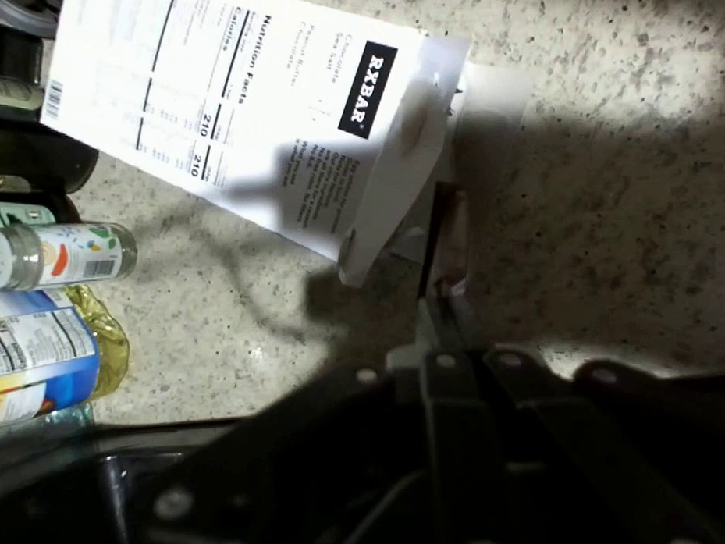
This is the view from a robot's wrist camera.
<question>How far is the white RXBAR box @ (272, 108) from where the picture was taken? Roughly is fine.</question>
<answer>approximately 0.31 meters</answer>
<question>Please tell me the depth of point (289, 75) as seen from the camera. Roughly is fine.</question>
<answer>approximately 0.31 meters</answer>
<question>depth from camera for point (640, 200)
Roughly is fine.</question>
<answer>approximately 0.30 meters</answer>
